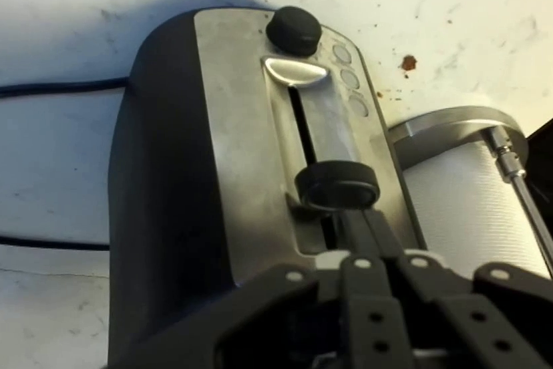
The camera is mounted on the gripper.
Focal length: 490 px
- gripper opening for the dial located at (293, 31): 2.8 centimetres
